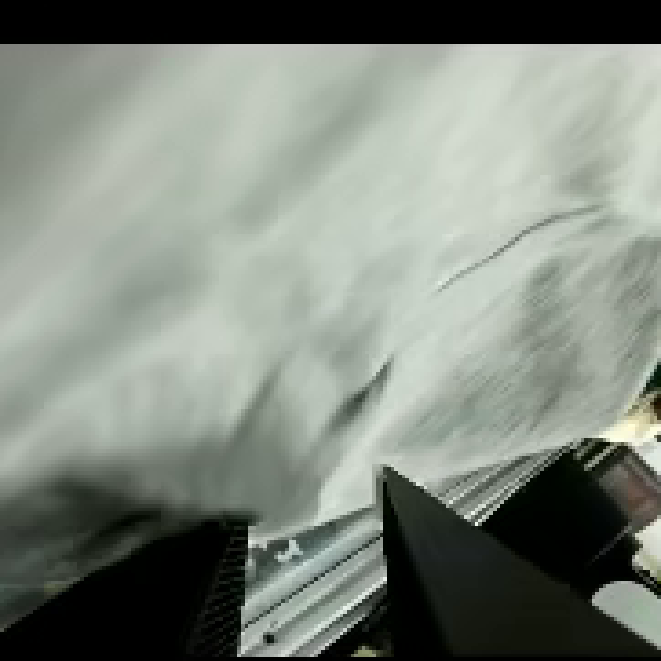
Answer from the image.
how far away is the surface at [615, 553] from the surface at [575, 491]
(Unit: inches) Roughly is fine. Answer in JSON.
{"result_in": 2}
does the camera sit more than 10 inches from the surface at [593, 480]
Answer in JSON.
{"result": true}
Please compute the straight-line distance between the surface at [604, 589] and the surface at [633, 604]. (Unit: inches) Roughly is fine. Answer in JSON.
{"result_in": 1}
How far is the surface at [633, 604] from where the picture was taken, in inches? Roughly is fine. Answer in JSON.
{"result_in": 24}
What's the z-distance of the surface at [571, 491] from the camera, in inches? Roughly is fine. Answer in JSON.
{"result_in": 25}
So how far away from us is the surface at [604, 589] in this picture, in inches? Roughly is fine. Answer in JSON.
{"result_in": 24}
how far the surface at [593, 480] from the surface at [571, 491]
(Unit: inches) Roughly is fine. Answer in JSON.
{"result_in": 1}
